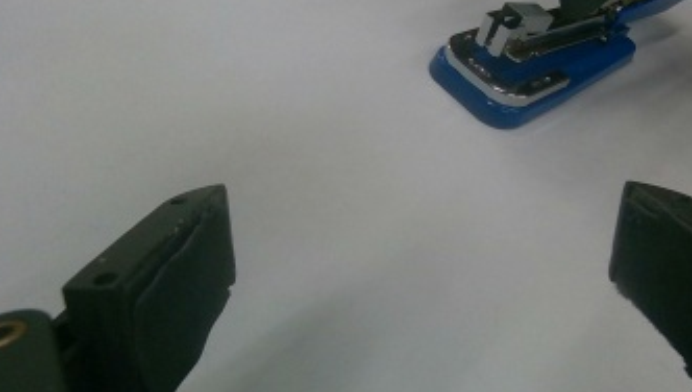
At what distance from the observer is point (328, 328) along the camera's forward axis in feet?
0.46

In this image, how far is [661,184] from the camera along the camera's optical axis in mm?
200

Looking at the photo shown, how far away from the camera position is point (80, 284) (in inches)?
2.59

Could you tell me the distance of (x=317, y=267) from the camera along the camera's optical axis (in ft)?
0.50

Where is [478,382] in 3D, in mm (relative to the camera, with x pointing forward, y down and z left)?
(137, 56, -40)

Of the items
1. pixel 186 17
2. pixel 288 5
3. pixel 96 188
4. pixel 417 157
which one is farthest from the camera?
pixel 288 5

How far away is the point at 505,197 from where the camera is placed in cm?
18.3

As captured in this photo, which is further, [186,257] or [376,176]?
[376,176]

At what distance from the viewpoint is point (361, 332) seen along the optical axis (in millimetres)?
142

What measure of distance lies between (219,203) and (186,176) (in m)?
0.09

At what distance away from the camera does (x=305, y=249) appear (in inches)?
6.19

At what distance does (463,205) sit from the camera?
178 millimetres

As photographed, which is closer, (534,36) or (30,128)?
(30,128)

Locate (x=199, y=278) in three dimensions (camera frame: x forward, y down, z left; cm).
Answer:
(8.3, 1.5, 2.6)

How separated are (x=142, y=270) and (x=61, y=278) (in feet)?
0.30

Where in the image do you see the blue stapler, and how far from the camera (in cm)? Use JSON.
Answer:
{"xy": [530, 69], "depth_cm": 21.4}
